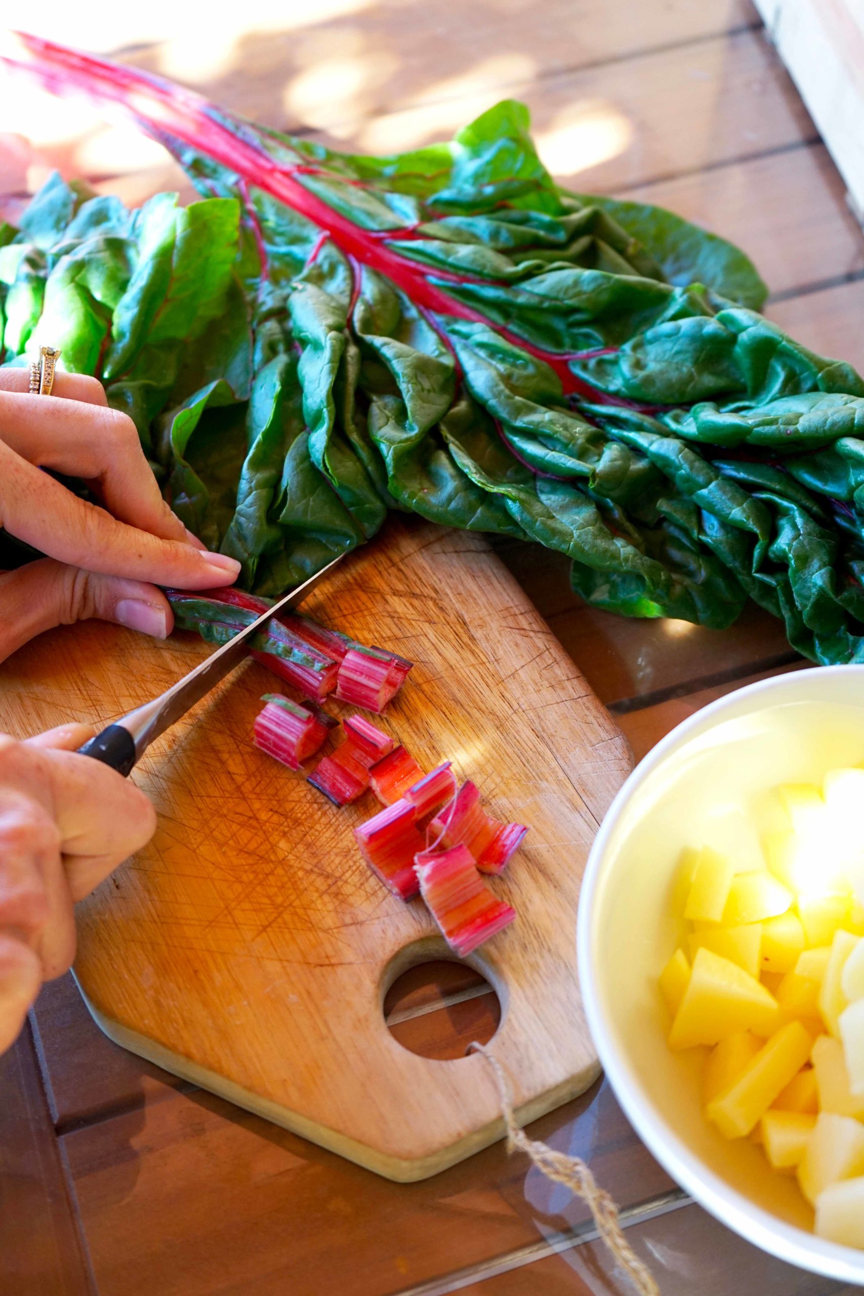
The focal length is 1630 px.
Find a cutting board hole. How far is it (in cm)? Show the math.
Location: (442, 1008)
Edges: (383, 1011), (500, 1007)
Size in pixels = sqrt((500 - 383)^2 + (1011 - 1007)^2) = 117 px
Real size: about 3.4 cm
Distance = focal length * real size / size in pixels = 1630 * 3.4 / 117 = 47.4 cm
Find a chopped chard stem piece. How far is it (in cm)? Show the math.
Location: (460, 899)
Edges: (424, 852), (486, 940)
Size in pixels = sqrt((486 - 424)^2 + (940 - 852)^2) = 108 px
Real size: about 3.1 cm
Distance = focal length * real size / size in pixels = 1630 * 3.1 / 108 = 46.8 cm
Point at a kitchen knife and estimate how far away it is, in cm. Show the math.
Location: (184, 691)
Edges: (101, 761), (342, 556)
Size in pixels = sqrt((342 - 101)^2 + (761 - 556)^2) = 316 px
Real size: about 9.6 cm
Distance = focal length * real size / size in pixels = 1630 * 9.6 / 316 = 49.5 cm
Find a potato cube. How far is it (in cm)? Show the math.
Location: (760, 1081)
Edges: (719, 1129), (805, 1029)
Size in pixels = sqrt((805 - 719)^2 + (1129 - 1029)^2) = 132 px
Real size: about 3.4 cm
Distance = focal length * real size / size in pixels = 1630 * 3.4 / 132 = 42.0 cm
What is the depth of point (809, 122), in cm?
68.0
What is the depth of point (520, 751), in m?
0.509
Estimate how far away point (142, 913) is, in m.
0.482
